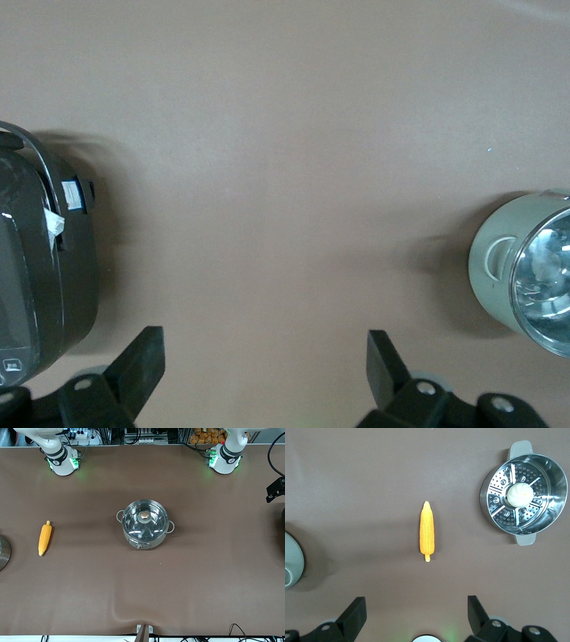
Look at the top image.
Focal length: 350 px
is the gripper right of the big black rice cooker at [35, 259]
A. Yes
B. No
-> A.
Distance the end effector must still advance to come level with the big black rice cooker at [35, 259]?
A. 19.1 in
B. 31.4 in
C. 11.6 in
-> C.
